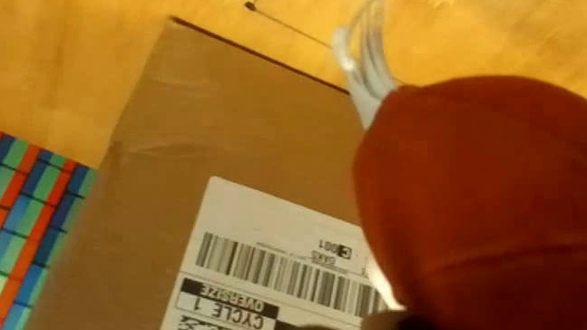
Could you work out the distance between the spot at pixel (x=580, y=150) and the spot at pixel (x=187, y=173)?
1) 10 cm
2) 21 cm
2)
I want to know how far the spot at pixel (x=175, y=280) is from the camera.
1) 12 cm
2) 28 cm
3) 18 cm
2)
what is distance of the spot at pixel (x=187, y=173) to the camera
1) 61 cm
2) 31 cm
3) 119 cm
4) 16 cm
2)
What's the camera's distance to the spot at pixel (x=161, y=278)?
1) 13 cm
2) 28 cm
2)
What's the camera depth reading for the spot at pixel (x=344, y=228)?
1) 22 cm
2) 15 cm
3) 32 cm
4) 46 cm
3)
What's the range from the camera to the spot at pixel (x=227, y=58)?
1) 12 cm
2) 36 cm
3) 25 cm
4) 17 cm
2)
Which of the spot at pixel (x=580, y=150) and the spot at pixel (x=239, y=321) is the camera farther from?
1) the spot at pixel (x=239, y=321)
2) the spot at pixel (x=580, y=150)
1)
